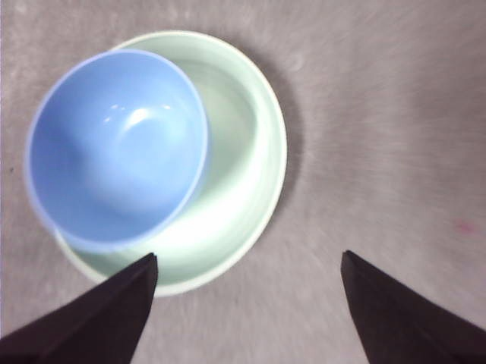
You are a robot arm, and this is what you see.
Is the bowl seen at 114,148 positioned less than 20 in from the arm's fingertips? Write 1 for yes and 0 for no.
1

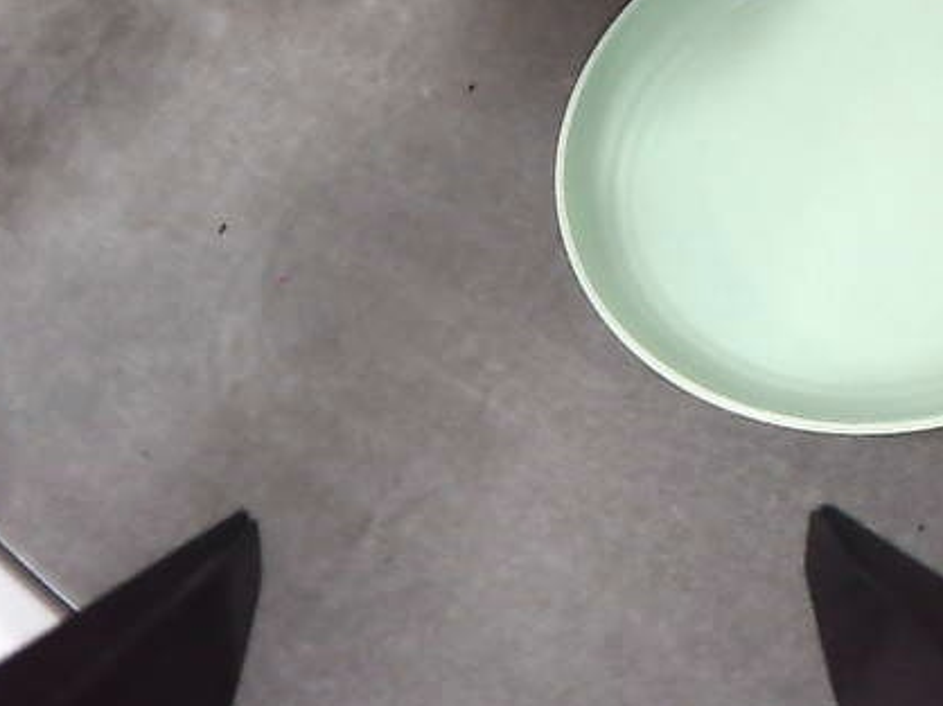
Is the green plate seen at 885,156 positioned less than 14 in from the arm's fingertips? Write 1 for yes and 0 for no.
1

